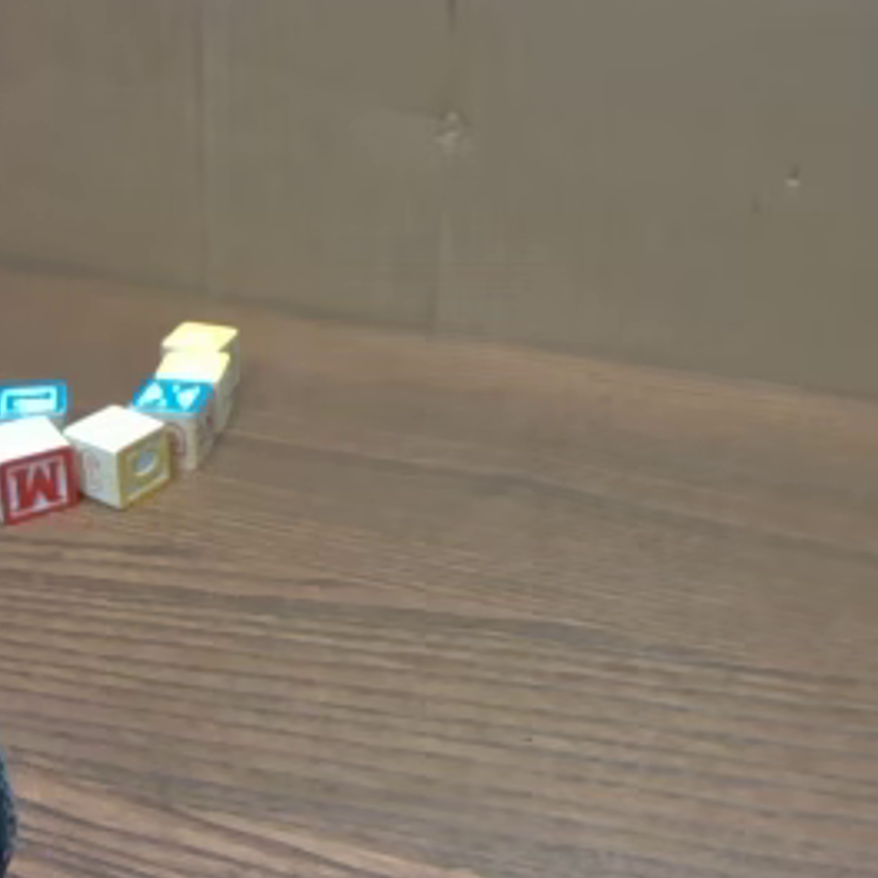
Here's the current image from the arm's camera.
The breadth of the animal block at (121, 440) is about 37 mm.
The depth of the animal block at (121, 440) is 448 mm.
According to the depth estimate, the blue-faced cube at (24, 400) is 467 mm from the camera.
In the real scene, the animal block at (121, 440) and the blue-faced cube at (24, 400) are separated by 55 mm, point to point.
